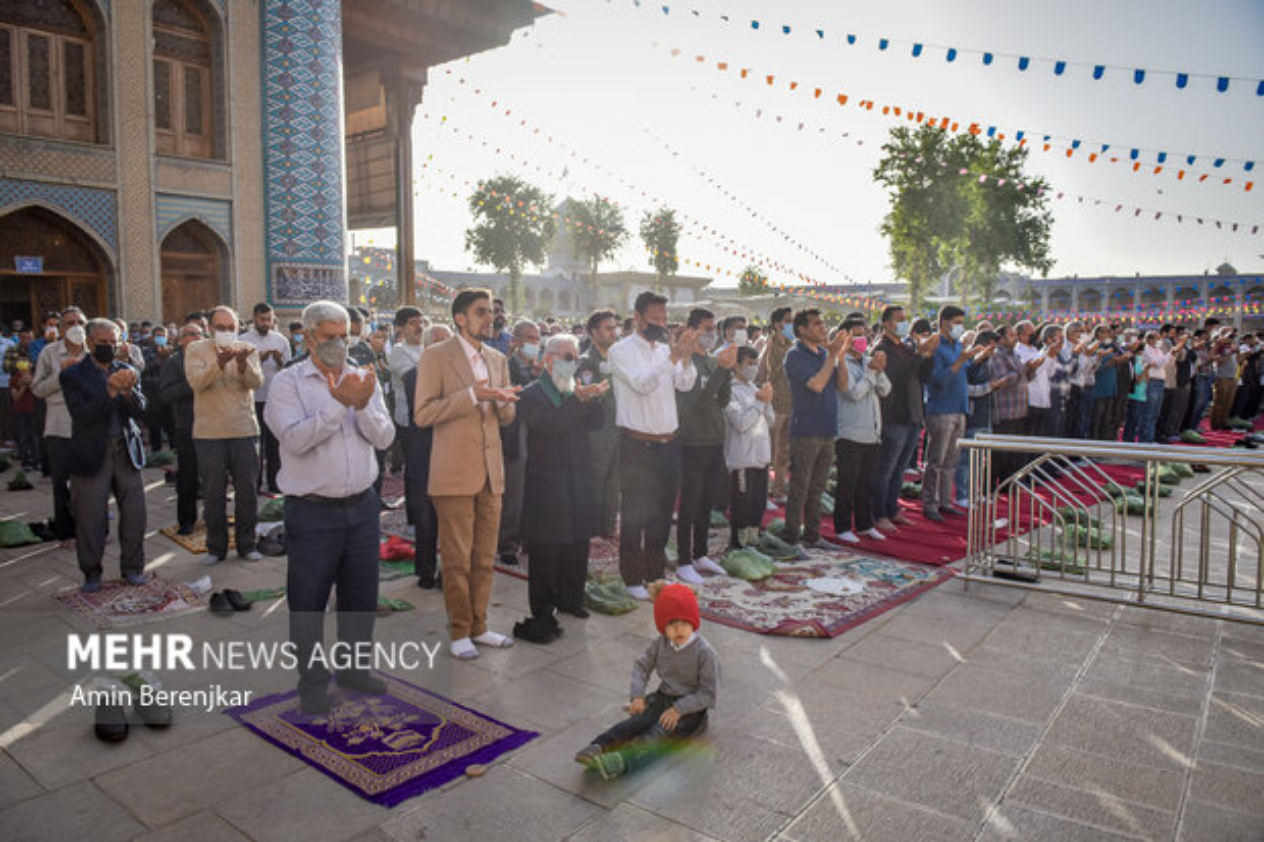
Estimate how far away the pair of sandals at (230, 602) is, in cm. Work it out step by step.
Opposite edges: (208, 603), (253, 603)
True size ~ 27.6 cm
Apparent size = 253 - 208 = 45 px
Focal length ~ 850 px
Depth = focal length * true size / apparent size = 850 * 27.6 / 45 = 521.3 cm
